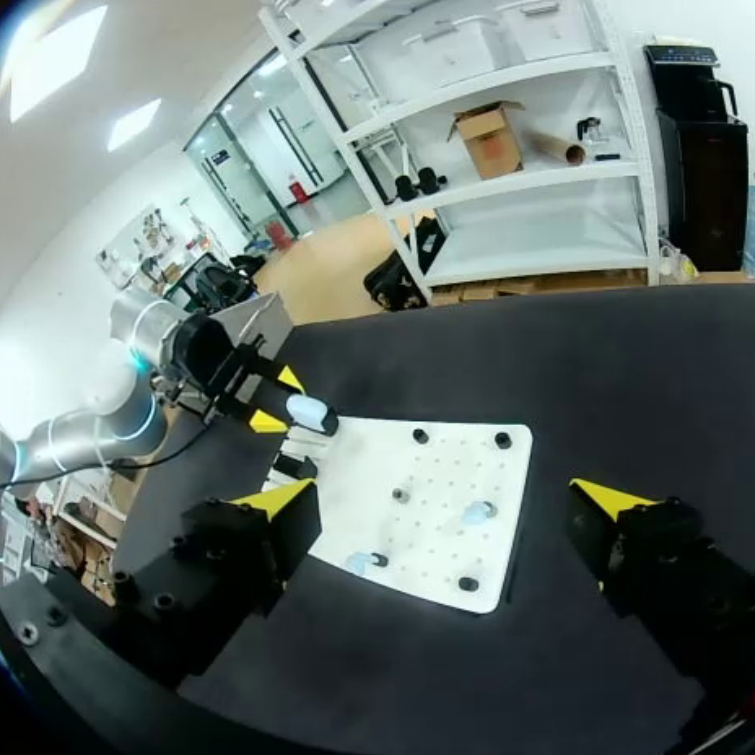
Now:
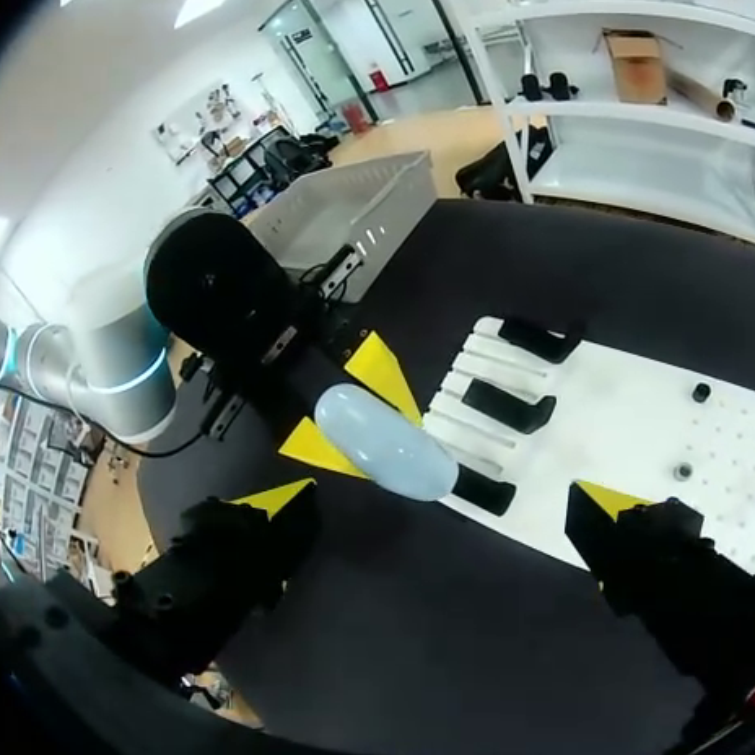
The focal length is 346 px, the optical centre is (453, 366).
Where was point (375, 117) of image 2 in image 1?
[295, 232]
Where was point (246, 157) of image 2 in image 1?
[181, 283]
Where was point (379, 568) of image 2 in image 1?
hidden
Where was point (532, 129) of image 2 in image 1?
[424, 222]
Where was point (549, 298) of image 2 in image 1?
[341, 392]
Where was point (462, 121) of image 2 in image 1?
[372, 223]
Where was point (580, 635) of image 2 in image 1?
[353, 620]
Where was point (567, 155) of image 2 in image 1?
[457, 240]
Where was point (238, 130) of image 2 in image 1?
[173, 256]
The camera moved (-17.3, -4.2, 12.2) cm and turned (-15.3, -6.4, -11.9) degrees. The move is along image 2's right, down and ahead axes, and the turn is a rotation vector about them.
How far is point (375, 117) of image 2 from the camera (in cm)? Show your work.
Same point in image 1: (295, 232)
Lens distortion: too large to triangulate
Estimated depth ≈ 332.8 cm
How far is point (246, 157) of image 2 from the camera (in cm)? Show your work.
Same point in image 1: (181, 283)
Lens distortion: too large to triangulate
Estimated depth ≈ 230.7 cm
